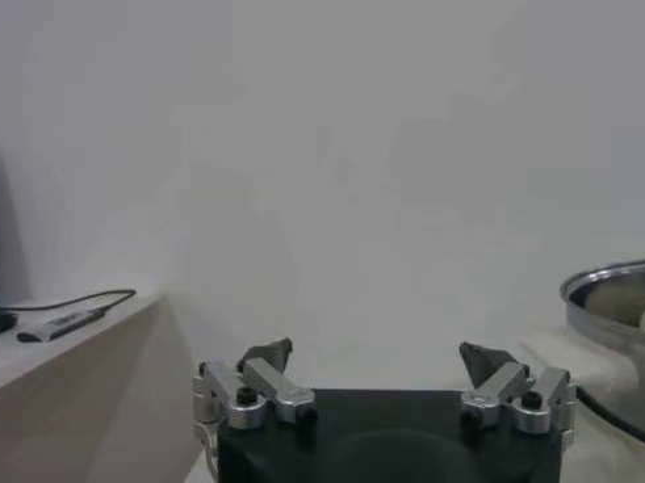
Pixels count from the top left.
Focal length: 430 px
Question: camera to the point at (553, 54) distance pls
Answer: 59.3 cm

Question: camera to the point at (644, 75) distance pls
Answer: 58.2 cm

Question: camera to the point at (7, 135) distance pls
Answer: 69.6 cm

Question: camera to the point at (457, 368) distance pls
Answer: 65.4 cm

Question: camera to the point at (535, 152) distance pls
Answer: 61.1 cm

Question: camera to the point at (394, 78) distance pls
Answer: 62.1 cm

